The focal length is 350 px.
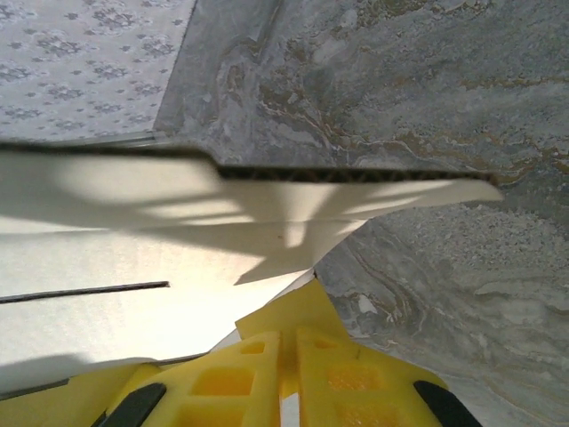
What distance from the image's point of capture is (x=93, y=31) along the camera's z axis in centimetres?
45.1

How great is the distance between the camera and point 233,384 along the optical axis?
0.07 metres

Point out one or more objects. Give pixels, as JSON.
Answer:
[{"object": "paper box", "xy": [134, 302]}]

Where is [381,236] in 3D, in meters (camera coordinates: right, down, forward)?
(0.077, 0.018, 0.277)

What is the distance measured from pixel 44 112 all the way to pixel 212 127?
0.32 meters

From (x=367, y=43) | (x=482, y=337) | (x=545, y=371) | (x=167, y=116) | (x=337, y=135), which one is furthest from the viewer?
(x=167, y=116)

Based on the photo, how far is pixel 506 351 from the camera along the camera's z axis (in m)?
0.21

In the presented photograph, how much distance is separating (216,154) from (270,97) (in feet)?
0.59

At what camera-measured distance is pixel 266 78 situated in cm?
36.0

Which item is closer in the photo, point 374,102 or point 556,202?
point 556,202

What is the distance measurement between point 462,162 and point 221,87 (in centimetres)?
33.6

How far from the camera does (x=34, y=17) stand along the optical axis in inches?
15.80

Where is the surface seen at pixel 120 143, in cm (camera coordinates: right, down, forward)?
(-36.7, -15.6, 76.7)

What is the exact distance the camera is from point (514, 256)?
0.641 feet

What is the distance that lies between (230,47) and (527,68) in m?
0.32

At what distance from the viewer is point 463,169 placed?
0.21 m

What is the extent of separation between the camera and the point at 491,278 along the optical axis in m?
0.21

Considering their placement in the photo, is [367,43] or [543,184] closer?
[543,184]
